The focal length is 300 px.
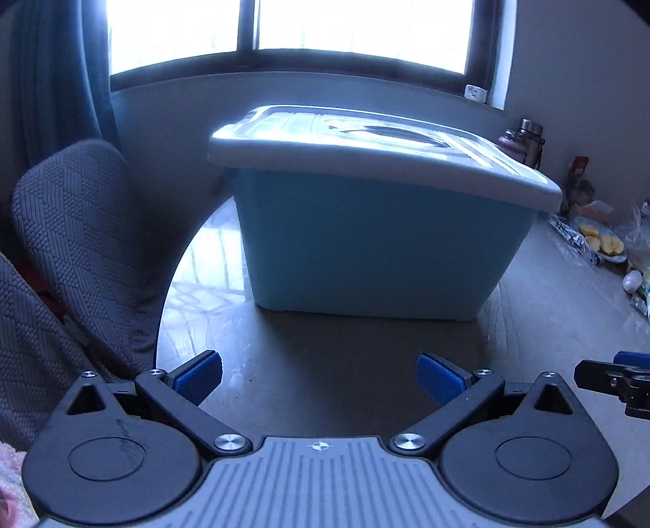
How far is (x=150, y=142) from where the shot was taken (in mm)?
725

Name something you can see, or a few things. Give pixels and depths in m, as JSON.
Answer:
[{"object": "closed white lid", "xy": [382, 159], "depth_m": 0.187}, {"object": "grey chair", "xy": [69, 228], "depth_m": 0.469}, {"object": "light blue storage box", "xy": [366, 248], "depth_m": 0.253}]

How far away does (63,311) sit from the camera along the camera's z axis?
44.1 centimetres

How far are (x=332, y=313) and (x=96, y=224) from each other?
1.962 ft

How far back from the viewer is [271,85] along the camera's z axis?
644mm

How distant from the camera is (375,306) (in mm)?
304

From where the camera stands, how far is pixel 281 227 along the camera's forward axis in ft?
0.796

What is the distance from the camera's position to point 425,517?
39 mm

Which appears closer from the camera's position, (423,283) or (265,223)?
(265,223)

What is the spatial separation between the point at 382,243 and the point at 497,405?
17.9 cm

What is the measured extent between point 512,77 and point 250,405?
2.998 ft

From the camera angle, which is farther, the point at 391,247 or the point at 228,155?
the point at 391,247

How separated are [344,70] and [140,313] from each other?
0.848 meters

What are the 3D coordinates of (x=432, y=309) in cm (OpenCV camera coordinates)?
(11.4, 2.9, 30.7)

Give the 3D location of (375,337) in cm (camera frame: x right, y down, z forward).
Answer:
(5.2, 5.5, 29.8)

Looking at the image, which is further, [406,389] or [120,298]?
[120,298]

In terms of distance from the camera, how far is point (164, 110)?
670mm

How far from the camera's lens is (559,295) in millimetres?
383
